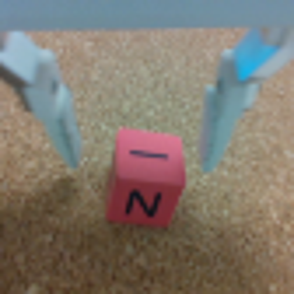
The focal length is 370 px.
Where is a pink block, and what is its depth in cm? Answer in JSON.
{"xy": [148, 183], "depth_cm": 17.1}
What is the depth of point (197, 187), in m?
0.222
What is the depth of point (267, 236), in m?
0.208
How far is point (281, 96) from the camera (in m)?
0.313
